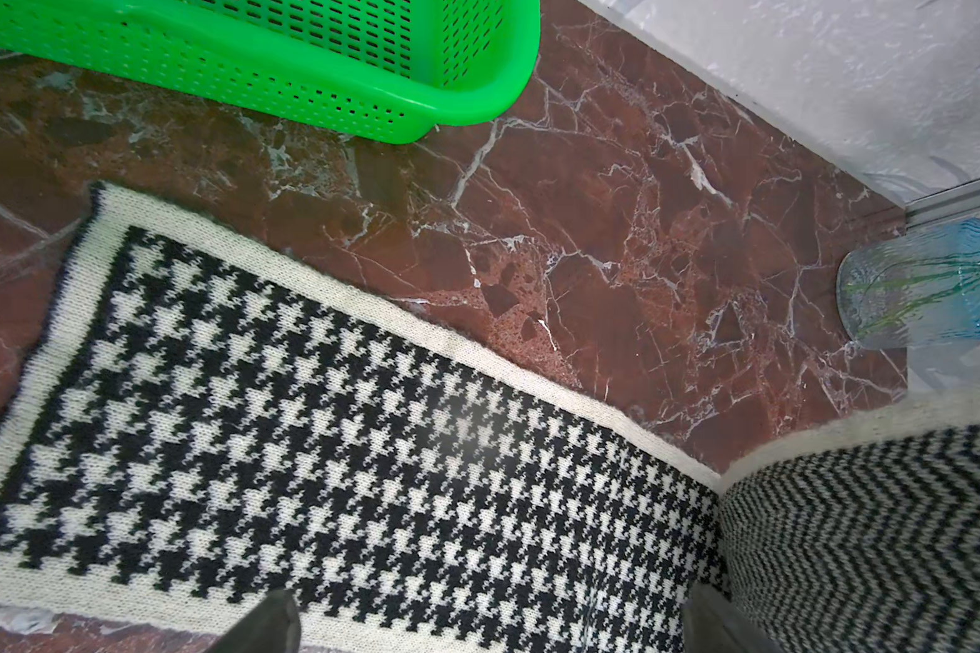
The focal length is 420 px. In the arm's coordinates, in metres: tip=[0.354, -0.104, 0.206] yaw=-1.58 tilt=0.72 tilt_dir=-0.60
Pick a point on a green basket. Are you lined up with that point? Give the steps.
Green basket: pixel (420, 86)
Spot straight below the gripper: (356, 490)
Gap right in the picture ≈ 0.007 m
Gap up in the picture ≈ 0.188 m
Picture right, in the arm's axes = (cos(yaw), sin(yaw)) = (cos(-1.58), sin(-1.58)) = (-0.009, -1.000)
Picture up, in the arm's axes = (-sin(yaw), cos(yaw)) = (1.000, -0.009)
Move = gap right * picture right + gap up * picture up = 0.007 * (-0.009, -1.000) + 0.188 * (1.000, -0.009) = (0.188, -0.009) m
Target = tip + move = (0.354, -0.104) + (0.188, -0.009) = (0.542, -0.113) m
Distance to move = sqrt(0.188^2 + (-0.009)^2) = 0.188 m
Lined up (within 0.02 m)? 0.188 >= 0.02, so no
